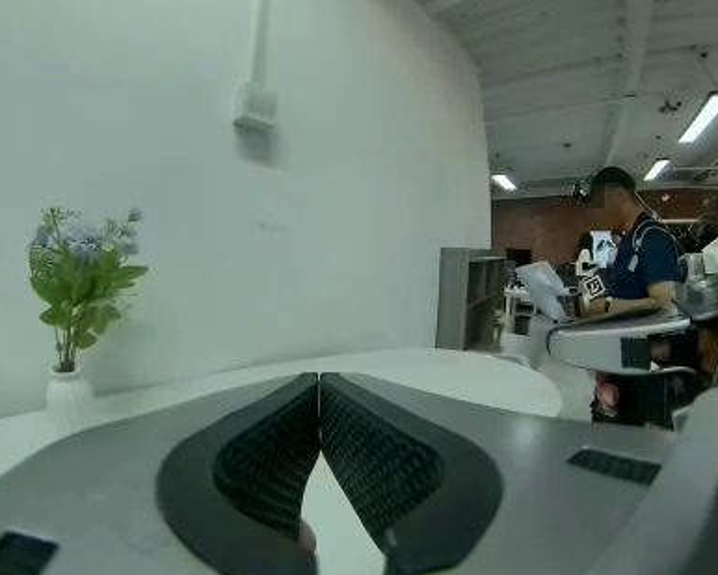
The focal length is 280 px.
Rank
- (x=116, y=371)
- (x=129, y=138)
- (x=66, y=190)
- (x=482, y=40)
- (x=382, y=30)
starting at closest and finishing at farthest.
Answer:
(x=66, y=190) → (x=129, y=138) → (x=116, y=371) → (x=382, y=30) → (x=482, y=40)

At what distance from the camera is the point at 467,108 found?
145.8 cm

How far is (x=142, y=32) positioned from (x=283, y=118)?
0.352 m

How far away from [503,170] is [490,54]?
7.533 ft

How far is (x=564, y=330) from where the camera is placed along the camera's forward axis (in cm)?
19.1

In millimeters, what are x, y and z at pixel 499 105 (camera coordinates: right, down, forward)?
(1384, -1633, 2213)

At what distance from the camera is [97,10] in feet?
0.677

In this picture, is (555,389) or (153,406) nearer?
(153,406)

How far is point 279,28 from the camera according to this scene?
0.494 meters

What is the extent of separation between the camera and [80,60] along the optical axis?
22.5 centimetres

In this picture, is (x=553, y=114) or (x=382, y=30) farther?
(x=553, y=114)

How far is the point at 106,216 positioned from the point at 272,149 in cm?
36.7

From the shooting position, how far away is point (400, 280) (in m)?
1.013

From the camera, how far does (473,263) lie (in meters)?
1.276

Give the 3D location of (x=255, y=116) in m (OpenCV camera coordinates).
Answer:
(-0.198, -0.337, 0.463)

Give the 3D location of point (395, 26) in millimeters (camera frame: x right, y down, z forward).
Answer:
(191, -1030, 851)

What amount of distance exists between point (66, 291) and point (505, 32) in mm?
2409

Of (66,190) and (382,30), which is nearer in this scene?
(66,190)

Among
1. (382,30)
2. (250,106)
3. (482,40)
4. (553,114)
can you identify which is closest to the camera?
(250,106)

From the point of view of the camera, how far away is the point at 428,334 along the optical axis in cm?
124.1

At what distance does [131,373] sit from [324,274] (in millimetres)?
488

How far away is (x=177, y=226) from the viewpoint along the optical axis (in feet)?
1.401

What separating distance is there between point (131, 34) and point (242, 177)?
361mm
